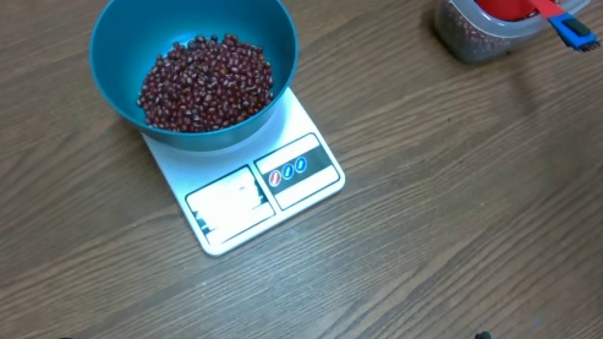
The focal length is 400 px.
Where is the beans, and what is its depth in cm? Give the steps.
Position in the image: (206, 80)
Opposite edges: (142, 86), (272, 80)
Apparent size = √((272 - 142)² + (86 - 80)²) = 130 px
Physical size ≈ 12.1 cm
Depth = focal length × physical size / apparent size = 400 × 12.1 / 130 = 37.2 cm
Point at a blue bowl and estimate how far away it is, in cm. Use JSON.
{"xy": [119, 61], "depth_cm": 34.5}
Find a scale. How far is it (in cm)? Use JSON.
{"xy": [240, 201], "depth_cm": 37.0}
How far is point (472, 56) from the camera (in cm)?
43.4
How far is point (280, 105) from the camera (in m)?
0.396
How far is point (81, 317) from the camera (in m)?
0.350
